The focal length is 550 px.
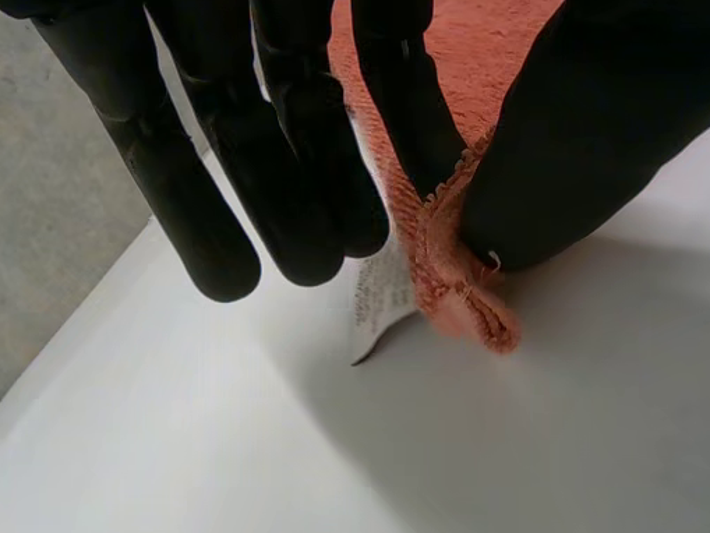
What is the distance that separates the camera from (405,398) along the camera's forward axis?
5.35 inches

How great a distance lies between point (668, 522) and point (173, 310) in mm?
279

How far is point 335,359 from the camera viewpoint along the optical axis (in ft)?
0.548

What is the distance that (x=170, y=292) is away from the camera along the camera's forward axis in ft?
1.127

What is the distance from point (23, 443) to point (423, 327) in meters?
0.340

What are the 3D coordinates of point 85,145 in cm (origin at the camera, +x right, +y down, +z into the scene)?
(-26.1, -11.7, 54.2)

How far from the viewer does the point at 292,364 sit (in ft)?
0.602

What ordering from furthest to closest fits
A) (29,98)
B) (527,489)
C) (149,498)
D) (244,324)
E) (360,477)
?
(29,98), (244,324), (149,498), (360,477), (527,489)

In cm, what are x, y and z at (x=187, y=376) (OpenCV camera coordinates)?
(-7.3, 4.8, 23.9)

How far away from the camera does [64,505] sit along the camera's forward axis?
0.245m

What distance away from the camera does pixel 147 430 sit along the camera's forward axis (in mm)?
234

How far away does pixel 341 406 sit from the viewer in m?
0.151

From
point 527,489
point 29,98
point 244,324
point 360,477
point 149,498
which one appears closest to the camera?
point 527,489

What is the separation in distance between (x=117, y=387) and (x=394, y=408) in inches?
8.45

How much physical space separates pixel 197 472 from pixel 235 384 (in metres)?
0.034

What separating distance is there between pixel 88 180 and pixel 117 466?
1.295ft

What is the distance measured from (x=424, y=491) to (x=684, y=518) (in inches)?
1.97

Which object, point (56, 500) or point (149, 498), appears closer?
point (149, 498)

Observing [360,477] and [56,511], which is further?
[56,511]

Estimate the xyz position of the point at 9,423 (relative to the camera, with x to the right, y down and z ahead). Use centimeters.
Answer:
(-27.7, 12.6, 43.8)

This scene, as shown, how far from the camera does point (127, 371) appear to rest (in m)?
0.303

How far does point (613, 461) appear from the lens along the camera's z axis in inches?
3.56

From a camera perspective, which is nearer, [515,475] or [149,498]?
[515,475]
